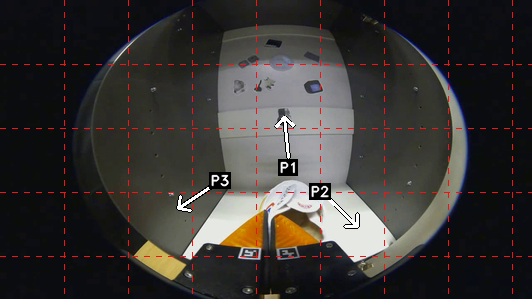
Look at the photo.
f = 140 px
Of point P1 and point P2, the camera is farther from point P1.
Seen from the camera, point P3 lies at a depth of 153 millimetres.
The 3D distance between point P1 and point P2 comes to 300 millimetres.
